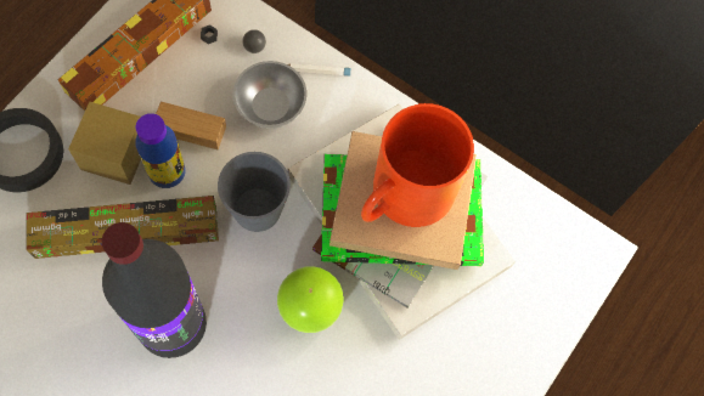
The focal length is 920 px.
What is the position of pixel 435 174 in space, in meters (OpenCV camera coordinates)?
(0.092, -0.026, 1.006)

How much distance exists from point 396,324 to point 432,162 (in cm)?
18.2

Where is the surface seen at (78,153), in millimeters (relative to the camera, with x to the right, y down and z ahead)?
(-302, -49, 1013)

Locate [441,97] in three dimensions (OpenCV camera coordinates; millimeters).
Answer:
(180, -201, 1843)

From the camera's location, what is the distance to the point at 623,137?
1561mm

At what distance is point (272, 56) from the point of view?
44.50 inches

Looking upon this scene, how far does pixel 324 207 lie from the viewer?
1.012m

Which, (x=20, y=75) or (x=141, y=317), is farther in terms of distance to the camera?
(x=20, y=75)

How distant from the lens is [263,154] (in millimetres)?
999

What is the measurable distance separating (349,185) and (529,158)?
2.938 ft

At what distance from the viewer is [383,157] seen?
890 millimetres

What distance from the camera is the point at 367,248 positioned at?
0.980 meters

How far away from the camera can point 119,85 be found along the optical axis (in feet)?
3.596

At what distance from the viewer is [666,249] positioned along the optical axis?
1786 millimetres

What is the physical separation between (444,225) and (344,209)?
10.9 centimetres

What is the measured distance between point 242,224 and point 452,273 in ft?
0.787

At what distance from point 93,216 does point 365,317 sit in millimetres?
320

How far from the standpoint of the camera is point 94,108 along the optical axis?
1.027 meters

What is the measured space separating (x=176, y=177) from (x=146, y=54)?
0.531 ft
